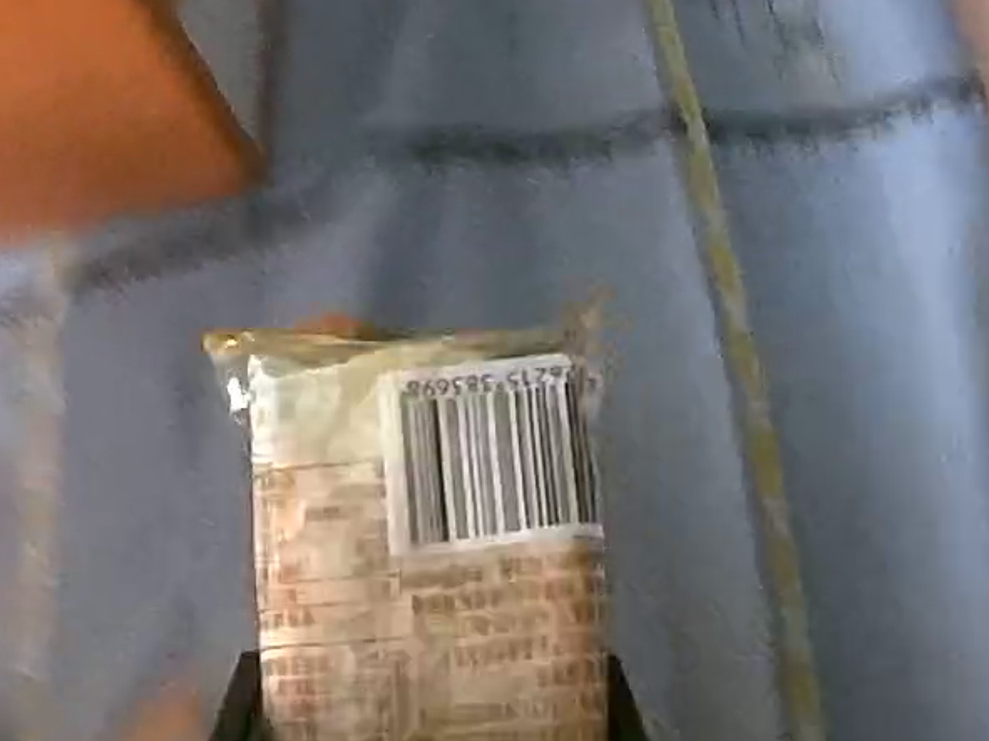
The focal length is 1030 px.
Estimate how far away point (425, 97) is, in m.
0.218
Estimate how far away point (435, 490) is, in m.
0.105
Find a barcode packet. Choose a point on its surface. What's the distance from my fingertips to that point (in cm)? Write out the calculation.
Where the fingertips would meet: pixel (440, 700), depth ≈ 12.9 cm
Barcode packet: pixel (424, 480), depth ≈ 10.5 cm
Forward = object depth − fingertip depth = 10.5 − 12.9 = -2.4 cm
Right of the fingertips ≈ -0.2 cm
Down from the fingertips ≈ -3.0 cm
Total distance = √(forward² + right² + down²) = √((-2.4)² + (-0.2)² + (-3.0)²) = 3.8 cm
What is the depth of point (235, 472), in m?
0.195
